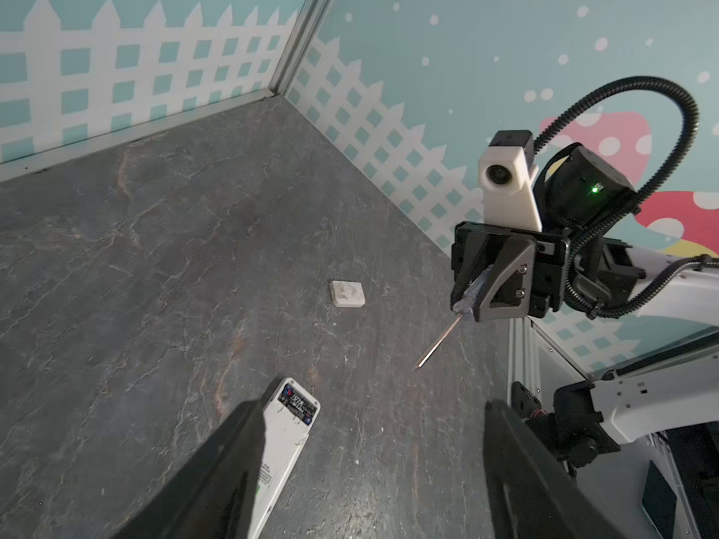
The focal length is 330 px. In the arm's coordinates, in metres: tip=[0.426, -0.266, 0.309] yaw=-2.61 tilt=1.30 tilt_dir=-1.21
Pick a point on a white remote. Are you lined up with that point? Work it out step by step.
White remote: pixel (290, 412)
Going straight down, the gripper lands at: (166, 533)
Gap right in the image: about 0.085 m
Gap up in the image: about 0.097 m
Image right, in the arm's axes = (cos(yaw), sin(yaw)) = (cos(-2.61), sin(-2.61)) = (-0.862, -0.507)
Image up, in the arm's axes = (-sin(yaw), cos(yaw)) = (0.507, -0.862)
Move = gap right * image right + gap up * image up = 0.085 * (-0.862, -0.507) + 0.097 * (0.507, -0.862) = (-0.024, -0.127) m
Target = tip + move = (0.426, -0.266) + (-0.024, -0.127) = (0.402, -0.393) m
Length of the move = sqrt((-0.024)^2 + (-0.127)^2) = 0.129 m
Lined up (within 0.02 m)? 0.129 >= 0.02, so no
